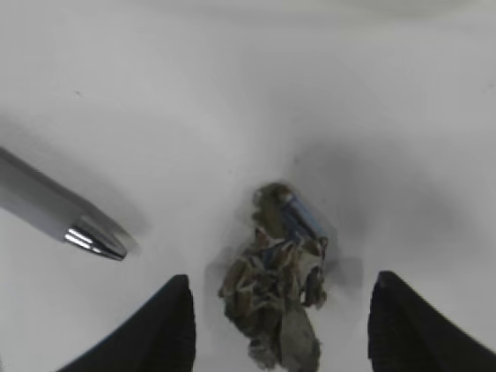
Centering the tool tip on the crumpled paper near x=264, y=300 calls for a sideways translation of 4 mm left.
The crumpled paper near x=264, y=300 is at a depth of 109 mm.
